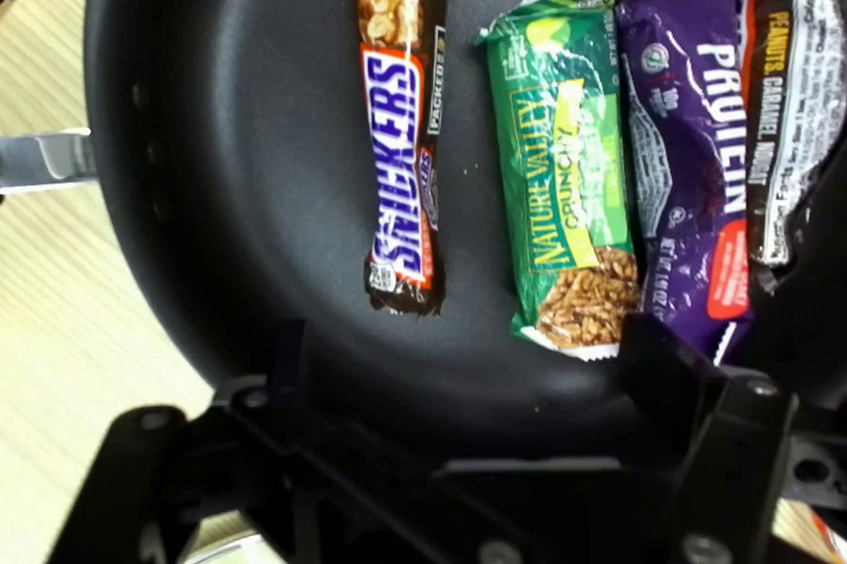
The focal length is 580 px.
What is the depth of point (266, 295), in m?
0.238
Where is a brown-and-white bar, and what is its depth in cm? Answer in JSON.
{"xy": [801, 138], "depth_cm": 19.0}
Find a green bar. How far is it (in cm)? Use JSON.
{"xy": [560, 177], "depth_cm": 20.4}
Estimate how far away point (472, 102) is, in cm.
22.5
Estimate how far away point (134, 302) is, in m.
0.256
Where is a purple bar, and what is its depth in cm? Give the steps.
Position in the image: (691, 153)
Edge pixels: (635, 179), (746, 179)
Apparent size = 746 - 635 = 111 px
Physical size: about 3.7 cm
Depth = focal length * physical size / apparent size = 580 * 3.7 / 111 = 19.3 cm
